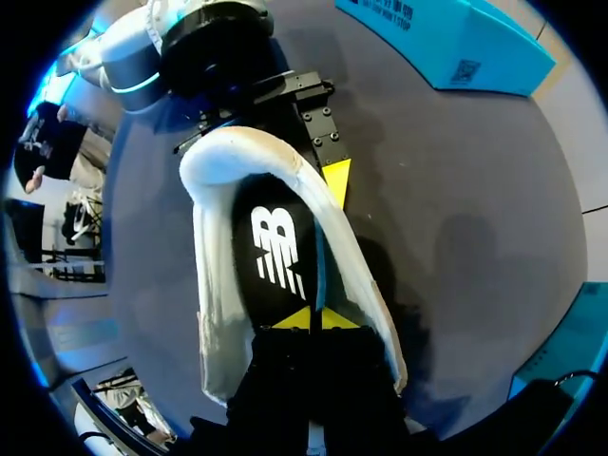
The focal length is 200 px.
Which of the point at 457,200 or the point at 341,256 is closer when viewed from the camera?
the point at 341,256

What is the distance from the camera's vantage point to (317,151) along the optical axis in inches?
4.85

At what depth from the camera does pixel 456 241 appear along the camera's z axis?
15.5 cm

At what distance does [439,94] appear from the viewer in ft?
0.559

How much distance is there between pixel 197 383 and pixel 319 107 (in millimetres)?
335

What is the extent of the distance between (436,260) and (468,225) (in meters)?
0.052

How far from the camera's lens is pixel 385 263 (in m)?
0.163

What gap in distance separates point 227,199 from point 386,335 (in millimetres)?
106

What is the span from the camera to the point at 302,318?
98 mm

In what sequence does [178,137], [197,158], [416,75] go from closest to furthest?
[197,158] < [416,75] < [178,137]

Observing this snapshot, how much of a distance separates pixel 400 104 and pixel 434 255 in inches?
6.53

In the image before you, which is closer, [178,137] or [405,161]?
[405,161]

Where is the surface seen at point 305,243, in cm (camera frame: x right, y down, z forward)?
(-0.7, 0.6, 11.4)

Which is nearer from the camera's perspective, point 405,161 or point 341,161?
point 341,161

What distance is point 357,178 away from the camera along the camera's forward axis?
0.174 m

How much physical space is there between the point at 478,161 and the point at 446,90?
0.109 m

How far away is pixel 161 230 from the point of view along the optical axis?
201 millimetres

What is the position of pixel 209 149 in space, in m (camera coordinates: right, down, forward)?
(-0.042, -0.033, 0.065)

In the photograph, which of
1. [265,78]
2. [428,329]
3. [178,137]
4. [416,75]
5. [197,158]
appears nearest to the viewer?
[197,158]

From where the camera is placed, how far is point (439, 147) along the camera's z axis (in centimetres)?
16.5

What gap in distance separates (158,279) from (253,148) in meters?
0.240

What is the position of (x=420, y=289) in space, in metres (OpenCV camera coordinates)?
(0.092, 0.049, 0.156)

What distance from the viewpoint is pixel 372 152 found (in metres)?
0.174
